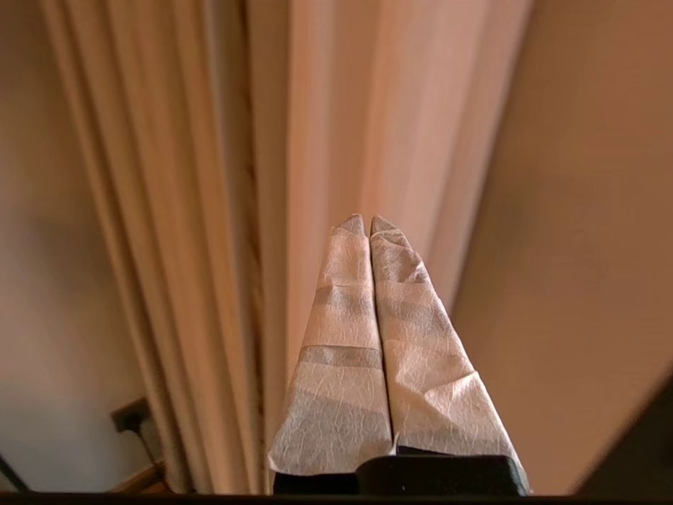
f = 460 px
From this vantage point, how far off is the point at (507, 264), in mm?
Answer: Roughly 439 mm
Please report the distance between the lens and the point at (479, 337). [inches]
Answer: Roughly 19.7 in
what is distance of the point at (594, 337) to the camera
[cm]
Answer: Roughly 39.3 cm
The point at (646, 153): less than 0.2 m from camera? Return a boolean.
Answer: False
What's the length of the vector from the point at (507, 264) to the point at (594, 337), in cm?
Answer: Roughly 9.7 cm
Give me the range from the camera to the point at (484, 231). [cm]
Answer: Roughly 45.1 cm
